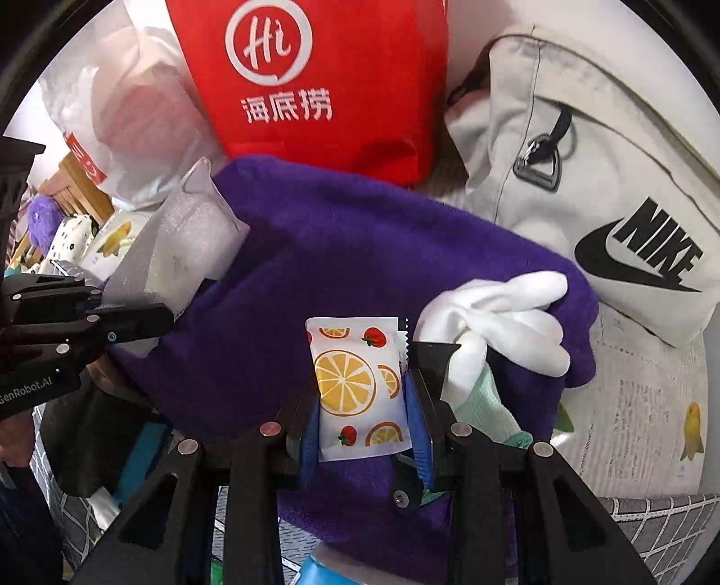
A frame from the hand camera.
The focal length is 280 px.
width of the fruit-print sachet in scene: 3.5cm.
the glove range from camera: 12.7cm.
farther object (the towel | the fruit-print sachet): The towel.
